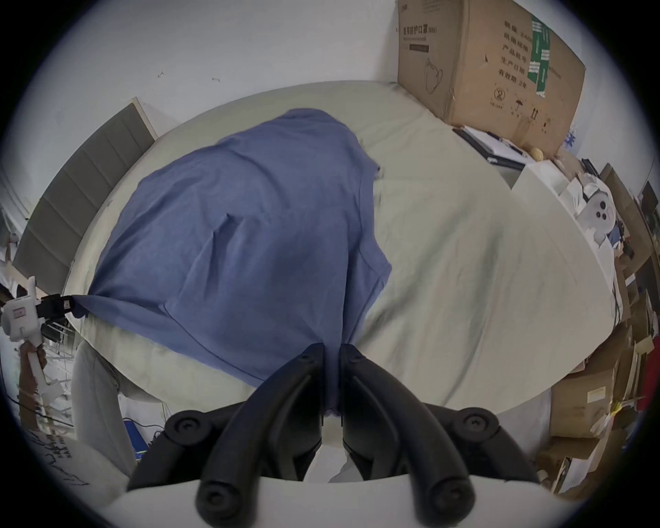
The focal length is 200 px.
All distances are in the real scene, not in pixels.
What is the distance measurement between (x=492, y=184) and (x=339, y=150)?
28.1 cm

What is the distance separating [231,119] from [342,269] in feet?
2.264

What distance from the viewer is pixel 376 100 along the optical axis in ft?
1.495

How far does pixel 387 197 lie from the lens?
0.788 feet

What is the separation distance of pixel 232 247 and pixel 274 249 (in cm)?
5.5

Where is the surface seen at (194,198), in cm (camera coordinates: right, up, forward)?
(-23.3, 11.4, 27.1)

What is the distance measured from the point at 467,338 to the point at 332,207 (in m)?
0.207

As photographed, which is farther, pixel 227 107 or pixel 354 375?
pixel 227 107

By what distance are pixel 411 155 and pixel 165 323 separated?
440mm

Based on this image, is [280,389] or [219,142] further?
[219,142]

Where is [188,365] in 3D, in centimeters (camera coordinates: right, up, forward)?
(-15.5, -11.0, 15.8)

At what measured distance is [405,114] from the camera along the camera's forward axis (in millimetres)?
390

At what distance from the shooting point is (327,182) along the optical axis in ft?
0.830

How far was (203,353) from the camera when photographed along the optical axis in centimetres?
15.6

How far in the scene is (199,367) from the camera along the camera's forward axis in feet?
0.518

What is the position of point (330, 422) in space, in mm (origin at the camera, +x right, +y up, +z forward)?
(1, -137, 133)

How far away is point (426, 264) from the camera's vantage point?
19.1cm

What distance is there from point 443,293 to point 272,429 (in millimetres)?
187

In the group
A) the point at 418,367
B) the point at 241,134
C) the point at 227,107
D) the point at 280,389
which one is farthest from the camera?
the point at 227,107

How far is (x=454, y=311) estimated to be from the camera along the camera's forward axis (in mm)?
164

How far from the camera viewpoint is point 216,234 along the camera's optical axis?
8.77 inches

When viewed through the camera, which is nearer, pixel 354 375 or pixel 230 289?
pixel 354 375

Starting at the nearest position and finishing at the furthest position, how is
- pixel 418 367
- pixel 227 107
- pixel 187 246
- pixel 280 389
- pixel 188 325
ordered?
1. pixel 280 389
2. pixel 418 367
3. pixel 188 325
4. pixel 187 246
5. pixel 227 107
